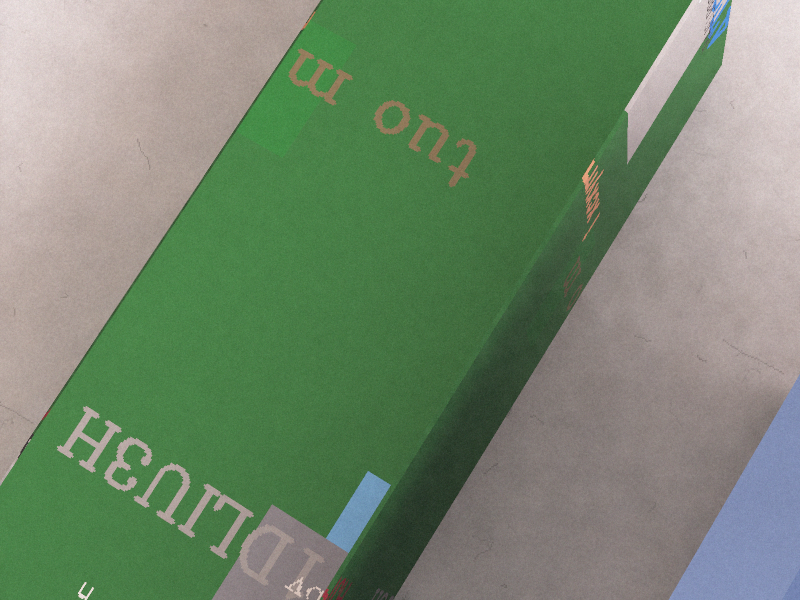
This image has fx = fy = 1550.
Q1. Distance of the spot at pixel (613, 89) from the lens, in centimeters?
A1. 29.8 cm

Q2. Pick the nearer of the spot at pixel (677, 545) and the spot at pixel (170, 377).
A2. the spot at pixel (170, 377)

Q3. Which one is farther, camera-wise: the spot at pixel (773, 116) or the spot at pixel (191, 551)?
A3. the spot at pixel (773, 116)

Q4. How much distance lies between the spot at pixel (677, 545) and the spot at pixel (191, 551), point to point, in centimeters?
A4. 11.5 cm

Q5. Between the spot at pixel (170, 377) and the spot at pixel (613, 89), how far is it, in centimeters?
A5. 10.2 cm

Q6. In this picture, how far from the camera is the spot at pixel (492, 356), in centimeters?
A6. 30.3 cm

Q7. Camera distance of the spot at pixel (374, 303), in centimeters?
A7. 29.4 cm

